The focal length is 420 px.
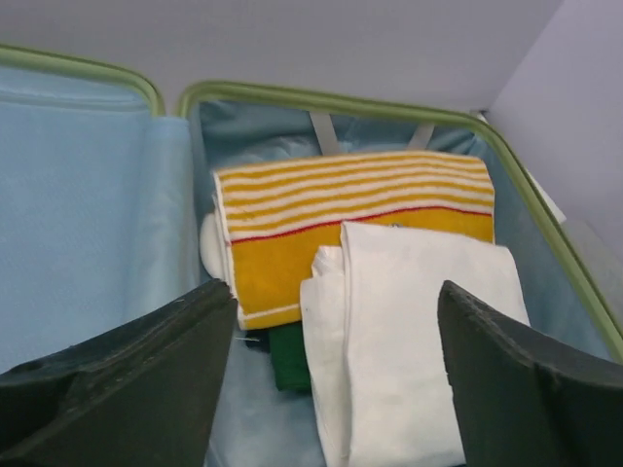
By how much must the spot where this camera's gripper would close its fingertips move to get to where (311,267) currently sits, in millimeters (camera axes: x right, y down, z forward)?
(-7, 14, 264)

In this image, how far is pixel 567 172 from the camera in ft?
2.38

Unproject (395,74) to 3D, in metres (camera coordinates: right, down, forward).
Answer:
(0.141, -0.264, 0.692)

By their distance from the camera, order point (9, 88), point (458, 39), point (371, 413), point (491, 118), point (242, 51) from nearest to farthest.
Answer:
point (371, 413)
point (9, 88)
point (242, 51)
point (458, 39)
point (491, 118)

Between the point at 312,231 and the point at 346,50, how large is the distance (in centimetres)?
33.1

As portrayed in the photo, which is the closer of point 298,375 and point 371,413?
point 371,413

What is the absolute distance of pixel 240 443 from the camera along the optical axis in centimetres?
36.7

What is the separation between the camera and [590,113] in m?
0.67

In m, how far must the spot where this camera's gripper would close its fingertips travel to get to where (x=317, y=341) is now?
0.23

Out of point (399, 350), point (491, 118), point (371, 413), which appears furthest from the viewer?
point (491, 118)

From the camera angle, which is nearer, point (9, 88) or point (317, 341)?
point (317, 341)

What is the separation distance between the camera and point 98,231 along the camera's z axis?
354 millimetres

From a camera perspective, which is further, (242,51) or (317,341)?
(242,51)

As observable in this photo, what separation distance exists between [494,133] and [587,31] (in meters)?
0.30

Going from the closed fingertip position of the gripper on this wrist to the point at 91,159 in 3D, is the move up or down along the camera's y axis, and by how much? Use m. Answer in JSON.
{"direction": "up", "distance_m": 0.085}

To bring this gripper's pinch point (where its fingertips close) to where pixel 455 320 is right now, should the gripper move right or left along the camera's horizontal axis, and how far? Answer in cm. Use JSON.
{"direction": "right", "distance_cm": 3.4}

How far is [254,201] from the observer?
1.464 feet

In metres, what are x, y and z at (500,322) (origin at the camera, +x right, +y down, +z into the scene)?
(0.046, 0.021, 0.098)

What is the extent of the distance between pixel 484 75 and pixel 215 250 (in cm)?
62.3

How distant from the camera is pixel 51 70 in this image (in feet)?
1.41

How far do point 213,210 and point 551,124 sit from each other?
2.069 feet

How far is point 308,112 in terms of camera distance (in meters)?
0.51

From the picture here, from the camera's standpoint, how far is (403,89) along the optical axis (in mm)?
727

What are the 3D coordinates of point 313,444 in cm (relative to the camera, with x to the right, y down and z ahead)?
(0.3, 18.9, 37.5)

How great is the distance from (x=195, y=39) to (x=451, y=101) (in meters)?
0.50

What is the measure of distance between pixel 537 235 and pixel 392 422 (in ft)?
0.98

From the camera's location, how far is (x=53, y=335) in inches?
11.90
